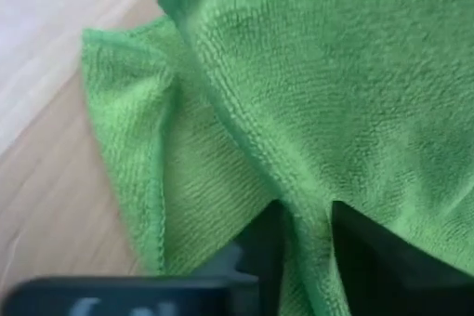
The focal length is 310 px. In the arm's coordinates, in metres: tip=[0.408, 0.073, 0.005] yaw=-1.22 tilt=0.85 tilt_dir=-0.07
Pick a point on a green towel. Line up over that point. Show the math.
Green towel: pixel (381, 105)
Spot straight below the gripper: (301, 219)
Gap right in the image ~ 0.022 m
Gap up in the image ~ 0.040 m
Image right, in the arm's axes = (cos(yaw), sin(yaw)) = (cos(-1.22), sin(-1.22)) = (0.344, -0.939)
Image up, in the arm's axes = (-sin(yaw), cos(yaw)) = (0.939, 0.344)
Move = gap right * image right + gap up * image up = 0.022 * (0.344, -0.939) + 0.040 * (0.939, 0.344) = (0.045, -0.007) m
Goal = tip + move = (0.408, 0.073) + (0.045, -0.007) = (0.453, 0.066) m
Distance to move = sqrt(0.045**2 + (-0.007)**2) = 0.046 m
Lined up before the move (within 0.02 m)? 0.046 >= 0.02, so no
